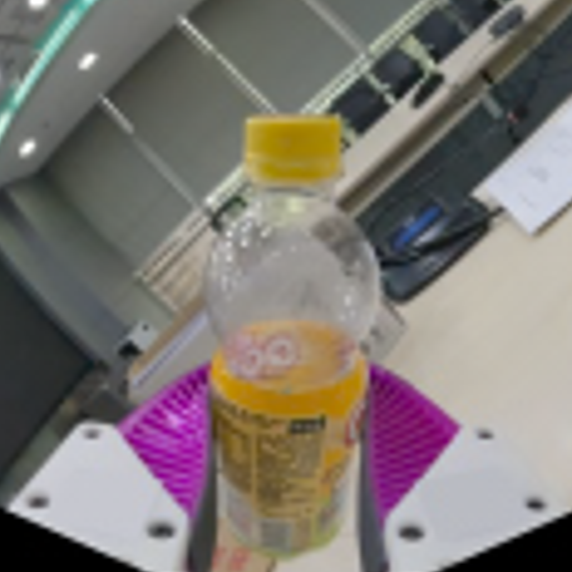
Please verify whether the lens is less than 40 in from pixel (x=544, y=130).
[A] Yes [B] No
A
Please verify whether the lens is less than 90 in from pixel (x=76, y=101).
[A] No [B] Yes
A
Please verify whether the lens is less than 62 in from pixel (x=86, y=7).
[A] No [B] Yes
A
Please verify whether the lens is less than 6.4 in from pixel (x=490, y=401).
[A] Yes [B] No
B
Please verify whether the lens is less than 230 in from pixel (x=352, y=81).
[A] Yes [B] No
A
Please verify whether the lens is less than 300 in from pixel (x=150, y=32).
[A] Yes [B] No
A
